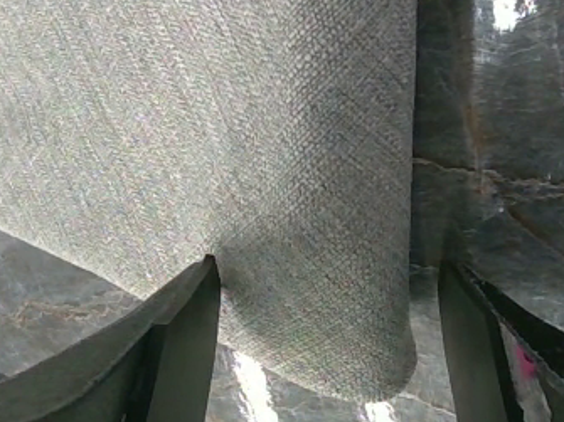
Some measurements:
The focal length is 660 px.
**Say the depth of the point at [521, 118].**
12.2cm

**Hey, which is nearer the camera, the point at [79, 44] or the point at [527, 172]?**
the point at [527, 172]

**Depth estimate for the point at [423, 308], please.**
15.9cm

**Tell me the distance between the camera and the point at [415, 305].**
16.0cm

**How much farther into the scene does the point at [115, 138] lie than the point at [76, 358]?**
8.7cm

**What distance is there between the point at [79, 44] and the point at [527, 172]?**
11.9cm

